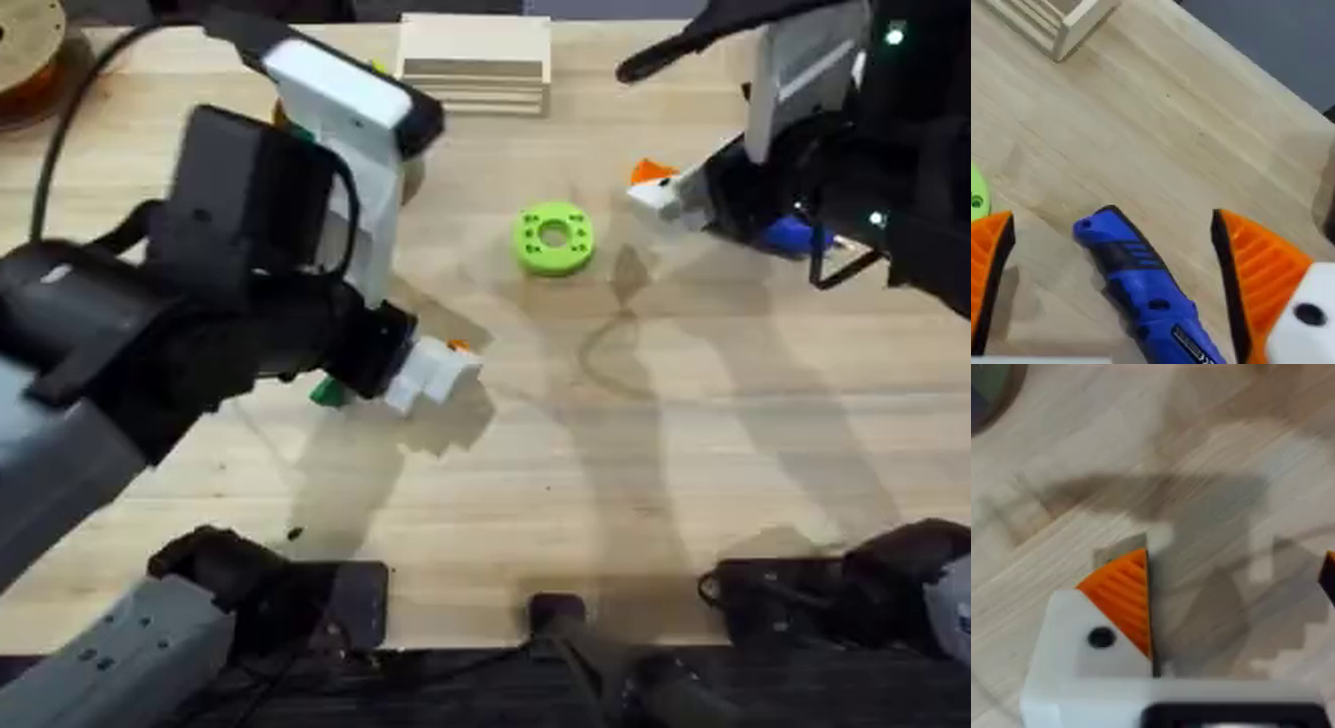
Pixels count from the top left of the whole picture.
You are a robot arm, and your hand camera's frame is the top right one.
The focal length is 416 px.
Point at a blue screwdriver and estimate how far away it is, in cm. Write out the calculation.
Pixel: (1149, 297)
Edges: (1131, 333), (1187, 299)
Size in pixels = √((1187 − 1131)² + (333 − 299)²) = 66 px
Actual size ≈ 5.2 cm
Depth = focal length × actual size / size in pixels = 416 × 5.2 / 66 = 32.8 cm
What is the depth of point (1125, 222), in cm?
33.6
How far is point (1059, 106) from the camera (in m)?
0.393
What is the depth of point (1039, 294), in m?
0.331
